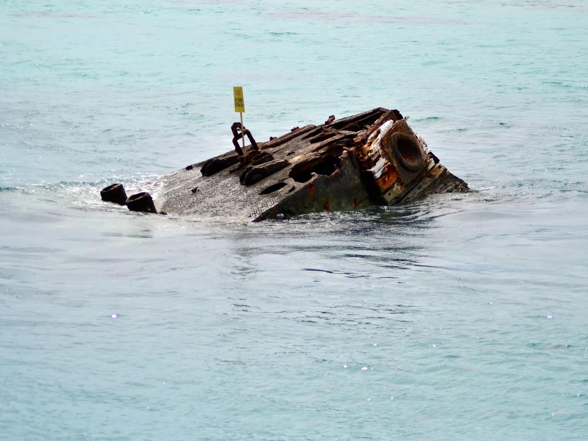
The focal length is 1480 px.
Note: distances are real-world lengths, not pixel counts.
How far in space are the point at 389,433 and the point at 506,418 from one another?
74 cm

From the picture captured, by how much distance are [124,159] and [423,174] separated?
10.3 meters

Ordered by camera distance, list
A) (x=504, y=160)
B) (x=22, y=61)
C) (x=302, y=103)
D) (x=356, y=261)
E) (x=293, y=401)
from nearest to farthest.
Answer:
(x=293, y=401), (x=356, y=261), (x=504, y=160), (x=302, y=103), (x=22, y=61)

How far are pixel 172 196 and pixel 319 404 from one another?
1096 centimetres

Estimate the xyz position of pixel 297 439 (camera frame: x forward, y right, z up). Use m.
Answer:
(8.19, 0.02, -1.21)

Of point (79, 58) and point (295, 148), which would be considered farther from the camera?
point (79, 58)

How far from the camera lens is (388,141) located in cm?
1854

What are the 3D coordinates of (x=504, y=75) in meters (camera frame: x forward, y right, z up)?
(54.70, 7.76, 5.36)

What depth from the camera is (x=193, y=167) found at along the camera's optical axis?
21.7m

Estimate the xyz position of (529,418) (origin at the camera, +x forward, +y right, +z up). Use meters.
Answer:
(8.58, 1.36, -1.14)

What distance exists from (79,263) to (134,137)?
20.5m

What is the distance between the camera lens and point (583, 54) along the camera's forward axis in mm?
63879

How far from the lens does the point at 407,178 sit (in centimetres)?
1903

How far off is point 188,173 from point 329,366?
11.9 m

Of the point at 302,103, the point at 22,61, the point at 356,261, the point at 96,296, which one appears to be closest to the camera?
the point at 96,296

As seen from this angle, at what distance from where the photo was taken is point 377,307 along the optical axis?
38.1 feet

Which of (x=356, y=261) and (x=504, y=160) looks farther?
(x=504, y=160)

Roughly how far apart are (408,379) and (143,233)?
700cm

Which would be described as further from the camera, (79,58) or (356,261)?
(79,58)

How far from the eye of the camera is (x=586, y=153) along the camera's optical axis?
28.9m

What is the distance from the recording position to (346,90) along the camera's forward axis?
48.4 meters

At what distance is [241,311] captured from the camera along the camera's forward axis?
37.5ft

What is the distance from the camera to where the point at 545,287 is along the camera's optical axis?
1264 centimetres
